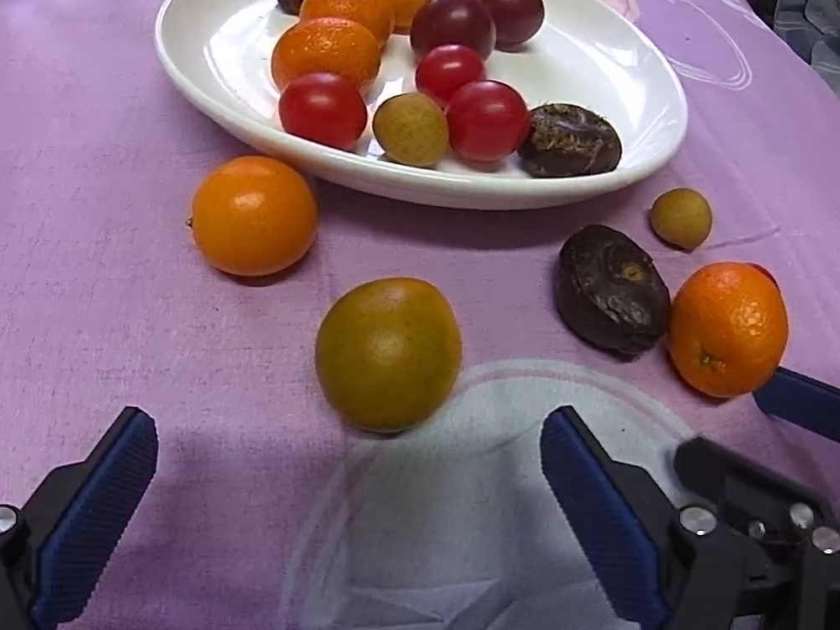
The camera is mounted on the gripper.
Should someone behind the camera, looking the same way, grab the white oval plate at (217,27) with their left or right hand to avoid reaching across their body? left
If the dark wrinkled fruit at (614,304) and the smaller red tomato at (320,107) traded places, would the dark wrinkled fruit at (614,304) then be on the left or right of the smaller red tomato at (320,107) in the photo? left
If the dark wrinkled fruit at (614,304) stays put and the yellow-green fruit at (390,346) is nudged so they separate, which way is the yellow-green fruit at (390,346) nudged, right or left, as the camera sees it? left
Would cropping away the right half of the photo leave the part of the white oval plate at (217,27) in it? yes
